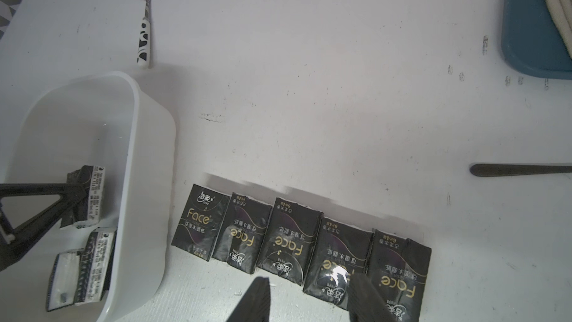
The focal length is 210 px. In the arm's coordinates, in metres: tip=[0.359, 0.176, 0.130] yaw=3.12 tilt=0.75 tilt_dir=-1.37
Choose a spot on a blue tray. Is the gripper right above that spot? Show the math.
Blue tray: pixel (528, 46)
Spot straight below the gripper: (318, 253)
Error right in the image ≈ 0.196 m
Error up in the image ≈ 0.171 m
Image right, in the arm's axes = (cos(yaw), sin(yaw)) = (cos(3.12), sin(3.12)) = (-1.000, 0.022)
Image up, in the arm's axes = (-sin(yaw), cos(yaw)) = (-0.022, -1.000)
Move = error right * image right + error up * image up = 0.196 * (-1.000, 0.022) + 0.171 * (-0.022, -1.000) = (-0.200, -0.167) m
New position = tip + move = (0.359, 0.176) + (-0.200, -0.167) = (0.159, 0.009) m
Length of the move = sqrt((-0.200)^2 + (-0.167)^2) = 0.261 m
Lined up (within 0.02 m)? 0.261 >= 0.02, so no
